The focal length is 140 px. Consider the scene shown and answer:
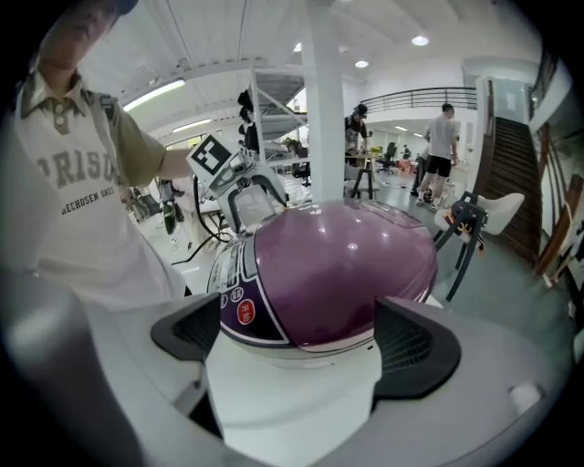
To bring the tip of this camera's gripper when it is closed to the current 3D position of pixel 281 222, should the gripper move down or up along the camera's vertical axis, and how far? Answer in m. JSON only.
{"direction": "up", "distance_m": 0.066}

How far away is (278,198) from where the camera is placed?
28.6 centimetres

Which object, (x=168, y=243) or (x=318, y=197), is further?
(x=168, y=243)

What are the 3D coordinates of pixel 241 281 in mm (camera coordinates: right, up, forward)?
(-62, -58, 143)

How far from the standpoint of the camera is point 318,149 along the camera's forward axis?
1053 millimetres

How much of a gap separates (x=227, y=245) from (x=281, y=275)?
0.14 meters

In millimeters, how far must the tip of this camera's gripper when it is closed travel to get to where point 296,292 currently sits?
14

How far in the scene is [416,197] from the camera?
88.99 inches

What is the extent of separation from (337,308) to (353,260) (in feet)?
0.18

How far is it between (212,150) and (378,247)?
28.8cm

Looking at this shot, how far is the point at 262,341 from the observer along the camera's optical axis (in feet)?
0.30

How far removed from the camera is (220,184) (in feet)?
0.78

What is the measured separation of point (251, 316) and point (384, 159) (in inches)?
226.49

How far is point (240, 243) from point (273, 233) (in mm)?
58

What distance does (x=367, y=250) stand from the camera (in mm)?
142

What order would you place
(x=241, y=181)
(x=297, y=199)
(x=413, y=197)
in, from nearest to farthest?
(x=241, y=181), (x=297, y=199), (x=413, y=197)

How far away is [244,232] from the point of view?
0.25 m

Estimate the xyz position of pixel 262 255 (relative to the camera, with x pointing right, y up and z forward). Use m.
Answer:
(-0.042, -0.033, 0.166)

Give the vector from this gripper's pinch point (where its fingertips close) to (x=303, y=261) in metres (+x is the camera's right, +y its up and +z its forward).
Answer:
(0.015, 0.019, 0.037)

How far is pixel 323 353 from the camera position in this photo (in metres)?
0.09

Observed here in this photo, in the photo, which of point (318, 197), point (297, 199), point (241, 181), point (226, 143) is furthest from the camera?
point (297, 199)

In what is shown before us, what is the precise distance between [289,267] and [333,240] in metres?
0.06

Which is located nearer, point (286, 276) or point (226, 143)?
point (286, 276)

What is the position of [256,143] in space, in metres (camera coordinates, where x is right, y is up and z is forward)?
(-0.348, 0.762, 1.074)

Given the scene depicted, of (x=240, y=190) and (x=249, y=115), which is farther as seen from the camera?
(x=249, y=115)

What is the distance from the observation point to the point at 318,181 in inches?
47.63

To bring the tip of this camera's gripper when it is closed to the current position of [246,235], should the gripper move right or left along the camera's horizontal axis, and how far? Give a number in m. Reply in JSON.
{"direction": "left", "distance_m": 0.078}
